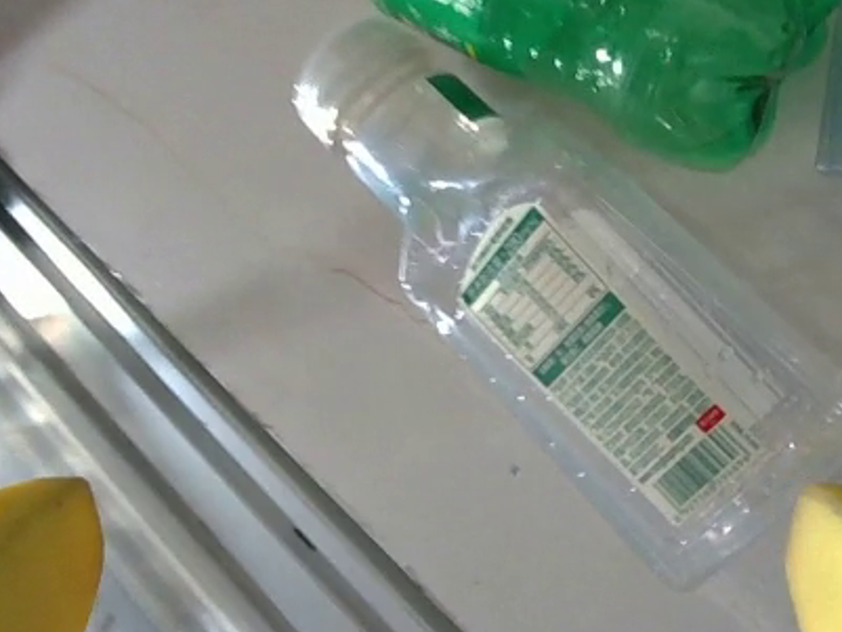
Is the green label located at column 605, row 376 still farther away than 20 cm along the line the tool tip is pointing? No.
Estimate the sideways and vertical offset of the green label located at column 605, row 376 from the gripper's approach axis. 3.5 cm right, 3.7 cm down.
